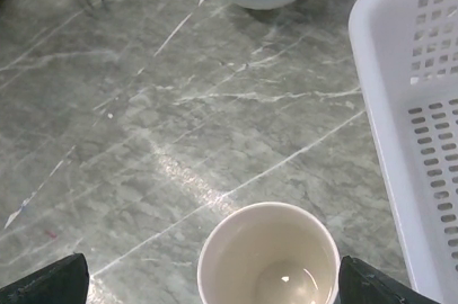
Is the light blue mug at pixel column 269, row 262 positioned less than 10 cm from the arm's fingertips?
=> No.
